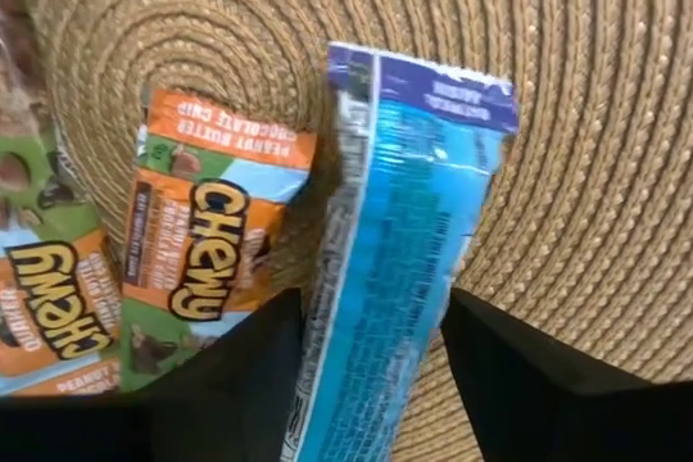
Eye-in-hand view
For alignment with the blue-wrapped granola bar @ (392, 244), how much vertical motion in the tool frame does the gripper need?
2.6 cm up

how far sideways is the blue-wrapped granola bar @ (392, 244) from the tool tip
0.1 cm to the right

